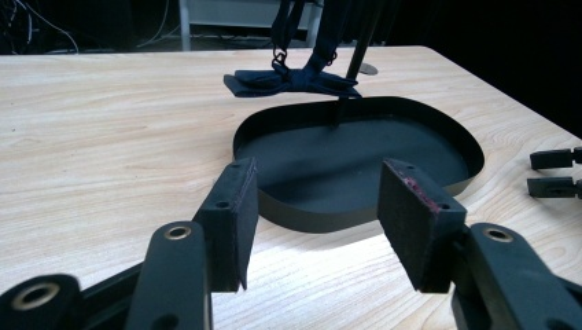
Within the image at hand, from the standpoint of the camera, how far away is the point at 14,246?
206mm

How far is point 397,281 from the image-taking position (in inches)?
9.44

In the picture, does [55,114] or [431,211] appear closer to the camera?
[431,211]

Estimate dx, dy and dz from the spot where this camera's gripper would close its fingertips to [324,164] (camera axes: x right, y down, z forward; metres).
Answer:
(0.027, -0.009, 0.211)

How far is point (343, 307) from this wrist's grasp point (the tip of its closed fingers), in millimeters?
144

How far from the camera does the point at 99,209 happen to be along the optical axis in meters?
0.239

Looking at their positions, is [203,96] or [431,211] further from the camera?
[203,96]

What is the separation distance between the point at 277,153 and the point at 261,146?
2.0 cm

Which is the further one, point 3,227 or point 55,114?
point 55,114

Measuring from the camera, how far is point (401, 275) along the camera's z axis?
24.4 cm

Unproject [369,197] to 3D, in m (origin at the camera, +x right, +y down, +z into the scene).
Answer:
(0.079, 0.032, 0.301)

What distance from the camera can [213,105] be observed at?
14.58 inches

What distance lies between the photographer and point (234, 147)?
0.921 feet

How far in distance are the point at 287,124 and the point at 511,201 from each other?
27.2 centimetres

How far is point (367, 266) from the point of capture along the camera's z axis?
0.804 feet

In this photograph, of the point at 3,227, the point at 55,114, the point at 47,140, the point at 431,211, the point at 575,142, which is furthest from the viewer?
the point at 575,142

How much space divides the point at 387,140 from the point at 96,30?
1.635 m

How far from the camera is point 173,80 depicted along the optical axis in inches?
15.54

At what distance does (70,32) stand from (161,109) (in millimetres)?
1684

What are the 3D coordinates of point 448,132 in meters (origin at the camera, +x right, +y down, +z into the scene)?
(0.209, -0.044, 0.395)

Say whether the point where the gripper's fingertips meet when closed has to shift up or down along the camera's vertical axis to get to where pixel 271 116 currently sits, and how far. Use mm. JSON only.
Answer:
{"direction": "up", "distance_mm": 63}

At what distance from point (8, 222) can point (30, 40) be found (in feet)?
5.485

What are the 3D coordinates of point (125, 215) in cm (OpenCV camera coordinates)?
(-13.4, 4.0, 23.9)

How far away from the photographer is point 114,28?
4.509ft

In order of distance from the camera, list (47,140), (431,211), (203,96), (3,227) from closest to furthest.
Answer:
(431,211), (3,227), (47,140), (203,96)

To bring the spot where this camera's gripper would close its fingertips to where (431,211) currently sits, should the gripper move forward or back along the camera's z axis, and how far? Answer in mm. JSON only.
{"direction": "back", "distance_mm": 42}

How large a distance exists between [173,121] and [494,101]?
0.544m
